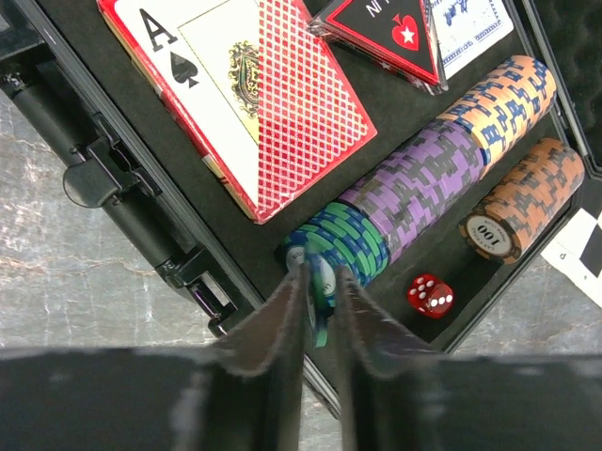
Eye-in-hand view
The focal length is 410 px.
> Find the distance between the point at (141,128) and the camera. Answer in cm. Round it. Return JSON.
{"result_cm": 14}
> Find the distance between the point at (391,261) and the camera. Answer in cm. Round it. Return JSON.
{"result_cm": 17}
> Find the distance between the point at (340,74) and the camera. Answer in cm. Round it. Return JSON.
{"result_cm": 16}
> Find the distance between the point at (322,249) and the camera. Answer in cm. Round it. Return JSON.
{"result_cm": 16}
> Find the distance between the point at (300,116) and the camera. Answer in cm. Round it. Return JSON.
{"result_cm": 16}
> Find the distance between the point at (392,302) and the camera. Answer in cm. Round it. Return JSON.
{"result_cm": 22}
